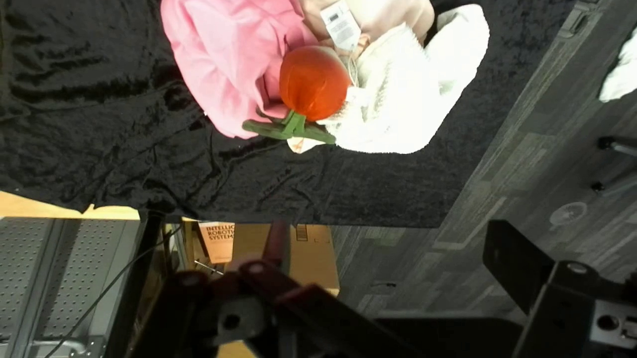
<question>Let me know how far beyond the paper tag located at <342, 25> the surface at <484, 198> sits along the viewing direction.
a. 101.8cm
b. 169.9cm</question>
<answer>b</answer>
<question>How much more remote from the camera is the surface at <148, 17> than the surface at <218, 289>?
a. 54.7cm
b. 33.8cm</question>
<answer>b</answer>
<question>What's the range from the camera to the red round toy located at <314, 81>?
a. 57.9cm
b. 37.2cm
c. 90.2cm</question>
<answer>b</answer>
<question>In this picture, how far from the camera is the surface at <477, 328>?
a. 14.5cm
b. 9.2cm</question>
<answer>b</answer>
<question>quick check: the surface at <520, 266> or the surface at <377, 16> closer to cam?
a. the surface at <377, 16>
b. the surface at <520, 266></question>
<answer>b</answer>
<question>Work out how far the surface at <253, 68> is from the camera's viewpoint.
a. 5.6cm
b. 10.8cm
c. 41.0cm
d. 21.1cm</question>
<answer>c</answer>
